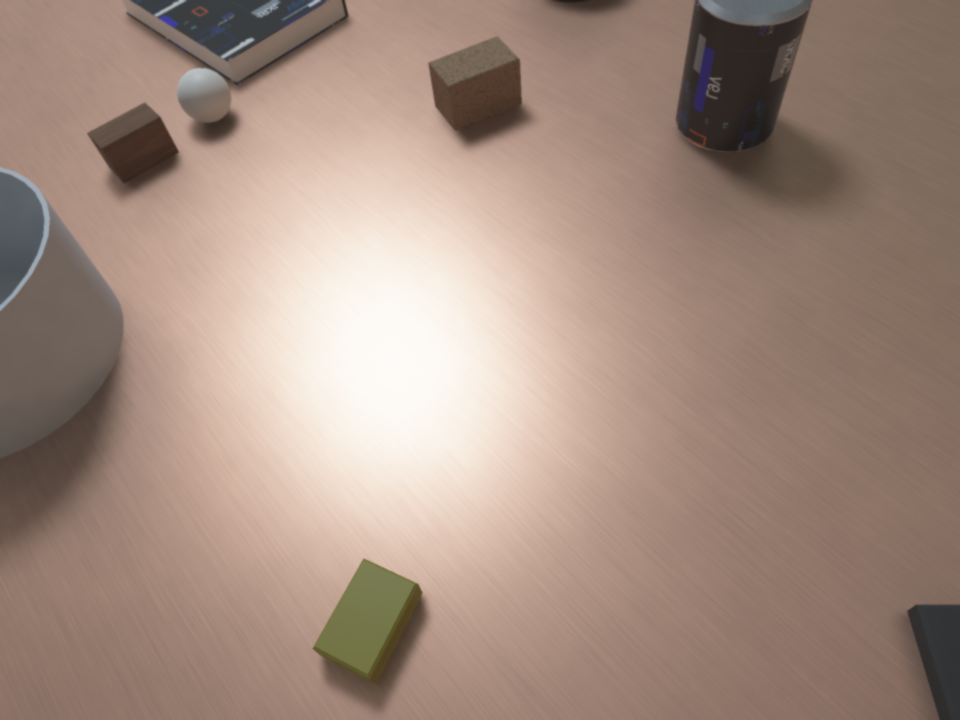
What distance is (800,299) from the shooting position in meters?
0.470

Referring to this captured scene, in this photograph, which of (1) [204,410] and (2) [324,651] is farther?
(1) [204,410]

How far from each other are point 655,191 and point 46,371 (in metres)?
0.420

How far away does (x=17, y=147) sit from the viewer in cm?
63.0

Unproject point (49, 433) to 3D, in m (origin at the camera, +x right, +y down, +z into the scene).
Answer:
(-0.271, 0.046, 0.460)

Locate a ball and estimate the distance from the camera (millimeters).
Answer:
(204, 95), 594 millimeters

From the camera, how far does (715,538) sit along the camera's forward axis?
388 millimetres

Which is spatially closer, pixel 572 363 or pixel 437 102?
pixel 572 363

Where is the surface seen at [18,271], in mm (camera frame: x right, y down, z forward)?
(-340, -65, 539)

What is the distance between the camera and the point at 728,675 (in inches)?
13.79

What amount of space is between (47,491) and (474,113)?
40.5cm

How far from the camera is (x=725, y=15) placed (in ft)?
1.536

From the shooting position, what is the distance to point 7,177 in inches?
18.26

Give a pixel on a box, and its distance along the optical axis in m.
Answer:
[476,82], 0.567 m

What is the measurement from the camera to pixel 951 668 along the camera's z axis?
13.00 inches

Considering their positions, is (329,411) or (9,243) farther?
(9,243)

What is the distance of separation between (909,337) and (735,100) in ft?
0.647

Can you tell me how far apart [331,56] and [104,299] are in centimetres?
32.0

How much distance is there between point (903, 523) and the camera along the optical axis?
15.11 inches
